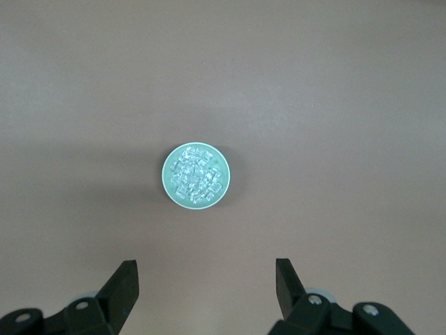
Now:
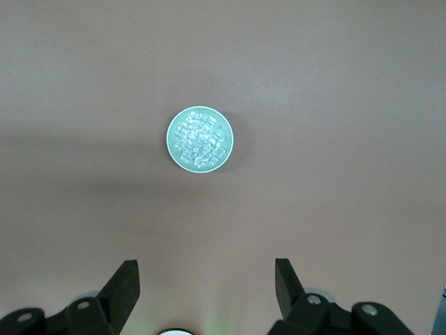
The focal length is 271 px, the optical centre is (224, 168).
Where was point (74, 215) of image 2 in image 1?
[65, 251]
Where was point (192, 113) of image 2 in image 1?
[188, 148]
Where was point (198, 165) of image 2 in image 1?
[194, 201]
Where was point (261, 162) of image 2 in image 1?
[258, 197]
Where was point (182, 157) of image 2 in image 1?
[177, 192]
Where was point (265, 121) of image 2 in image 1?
[261, 155]
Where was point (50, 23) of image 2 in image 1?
[47, 59]
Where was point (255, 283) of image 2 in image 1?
[252, 320]
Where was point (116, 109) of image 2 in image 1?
[110, 144]
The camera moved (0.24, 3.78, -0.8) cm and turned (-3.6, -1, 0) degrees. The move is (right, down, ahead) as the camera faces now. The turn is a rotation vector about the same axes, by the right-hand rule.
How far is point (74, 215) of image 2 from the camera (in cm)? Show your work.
Same point in image 1: (65, 251)
Lens distortion: small
With the camera's turn undone = (65, 251) rotated by (3.6, 1, 0) degrees = (74, 232)
Shift in y = 232 - 215 = 17 px
Pixels from centre = 232 - 168 = 64 px
Depth = (focal length * move down - pixels from centre * move ahead) / shift = (271 * 3.78 - 64 * (-0.8)) / 17 = (1024.38 - (-51.2)) / 17 = 1075.58 / 17 = 63.3 cm
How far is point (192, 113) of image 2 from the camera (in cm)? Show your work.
Same point in image 1: (188, 148)
Lens distortion: small
With the camera's turn undone = (188, 148) rotated by (3.6, 1, 0) degrees = (193, 131)
Shift in y = 131 - 113 = 18 px
Pixels from centre = 131 - 168 = -37 px
Depth = (focal length * move down - pixels from centre * move ahead) / shift = (271 * 3.78 - (-37) * (-0.8)) / 18 = (1024.38 - 29.6) / 18 = 994.78 / 18 = 55.3 cm
